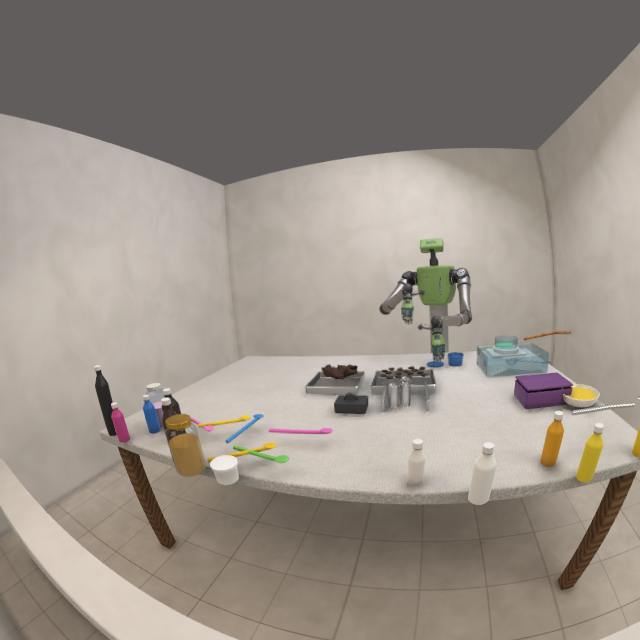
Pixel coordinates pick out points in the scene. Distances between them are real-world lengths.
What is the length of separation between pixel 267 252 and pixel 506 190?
2922 mm

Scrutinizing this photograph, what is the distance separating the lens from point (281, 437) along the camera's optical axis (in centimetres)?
100.8

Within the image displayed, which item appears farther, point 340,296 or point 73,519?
point 340,296

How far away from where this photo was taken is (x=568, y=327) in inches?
93.70

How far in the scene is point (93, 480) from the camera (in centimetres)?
159.8

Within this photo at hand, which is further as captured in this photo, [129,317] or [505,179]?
[505,179]

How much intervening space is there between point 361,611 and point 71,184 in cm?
308.3

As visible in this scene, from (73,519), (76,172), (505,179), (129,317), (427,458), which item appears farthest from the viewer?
(505,179)

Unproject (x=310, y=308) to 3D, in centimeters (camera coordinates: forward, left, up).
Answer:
(351.1, 11.1, 13.5)

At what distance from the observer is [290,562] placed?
1.098 m

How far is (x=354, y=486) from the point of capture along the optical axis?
2.307 feet

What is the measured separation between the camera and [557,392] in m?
0.887

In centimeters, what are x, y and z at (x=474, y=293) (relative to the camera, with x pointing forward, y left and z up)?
(295.7, -168.1, 28.8)

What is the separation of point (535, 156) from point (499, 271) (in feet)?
4.954

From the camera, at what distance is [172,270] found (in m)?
2.737

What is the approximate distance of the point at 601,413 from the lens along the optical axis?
0.733 metres

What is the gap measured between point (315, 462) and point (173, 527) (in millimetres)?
1213

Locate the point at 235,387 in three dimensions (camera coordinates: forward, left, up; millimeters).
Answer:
(1585, 467, -373)

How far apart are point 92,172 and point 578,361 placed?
15.345 feet

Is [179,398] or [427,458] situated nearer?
[427,458]

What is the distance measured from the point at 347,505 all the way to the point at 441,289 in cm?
161.2

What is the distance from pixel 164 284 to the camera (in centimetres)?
262.7

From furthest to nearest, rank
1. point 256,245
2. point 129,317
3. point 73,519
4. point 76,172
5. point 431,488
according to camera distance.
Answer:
point 256,245, point 129,317, point 76,172, point 73,519, point 431,488
